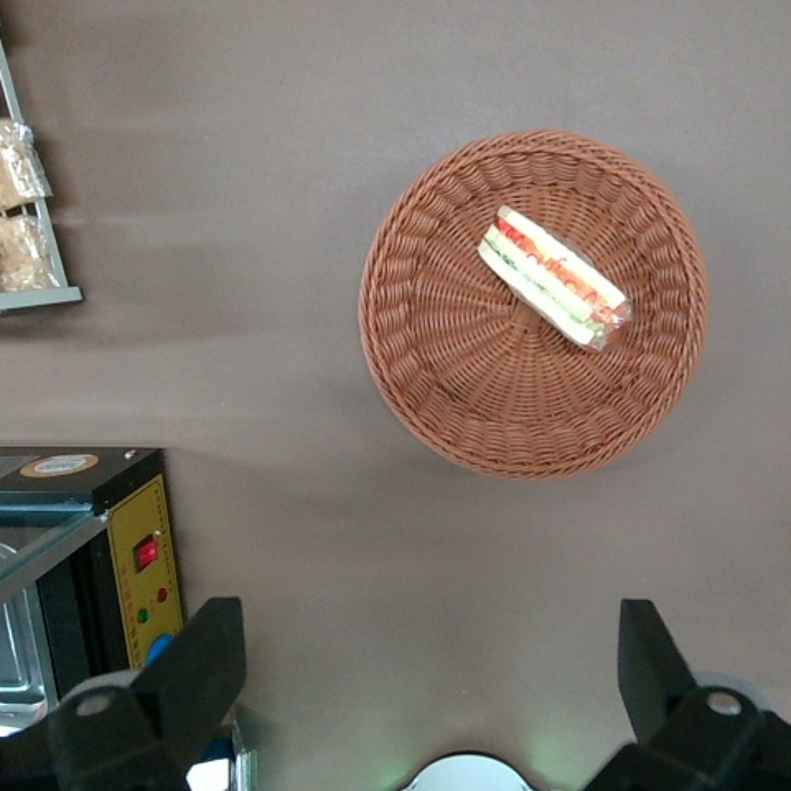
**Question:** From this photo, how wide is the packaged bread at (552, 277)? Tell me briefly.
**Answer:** Best guess: 0.052m.

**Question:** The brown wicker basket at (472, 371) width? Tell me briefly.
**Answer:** Close to 0.288m.

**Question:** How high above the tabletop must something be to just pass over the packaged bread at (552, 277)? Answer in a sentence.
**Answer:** It reaches 0.133m.

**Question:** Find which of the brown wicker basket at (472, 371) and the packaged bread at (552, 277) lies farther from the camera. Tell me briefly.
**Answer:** The brown wicker basket, I'd say.

